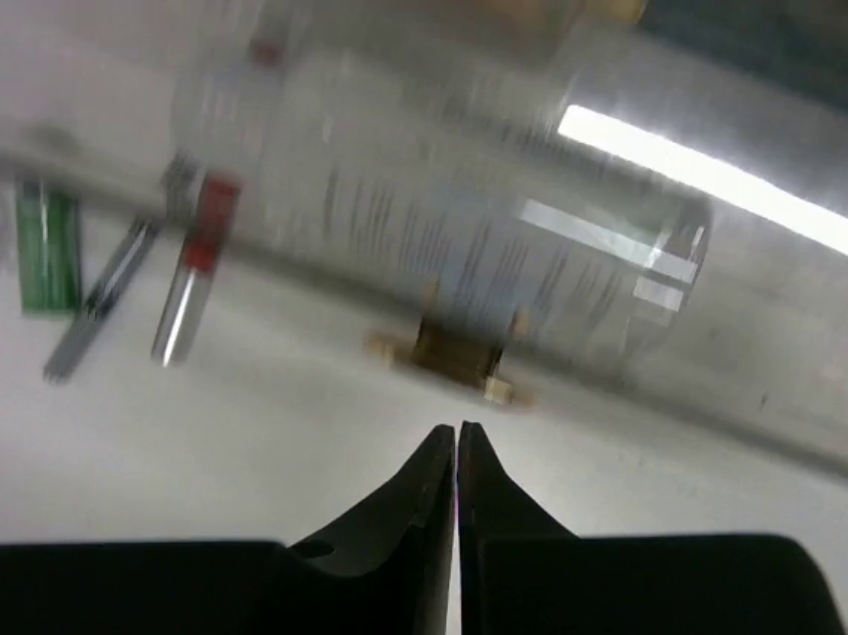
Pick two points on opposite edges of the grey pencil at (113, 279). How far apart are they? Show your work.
Actual span ~ 8.1 cm
Opposite edges: (52, 380), (149, 221)
Span in pixels = sqrt((149 - 52)**2 + (380 - 221)**2) = 186 px
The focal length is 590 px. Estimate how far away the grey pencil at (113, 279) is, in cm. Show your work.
Depth = focal length * actual span / span in pixels = 590 * 8.1 / 186 = 25.7 cm
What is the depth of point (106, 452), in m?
0.26
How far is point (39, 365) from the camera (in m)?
0.25
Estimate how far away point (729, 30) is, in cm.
22.1
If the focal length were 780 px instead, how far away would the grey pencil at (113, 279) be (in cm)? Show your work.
Depth = focal length * actual span / span in pixels = 780 * 8.1 / 186 = 34.0 cm
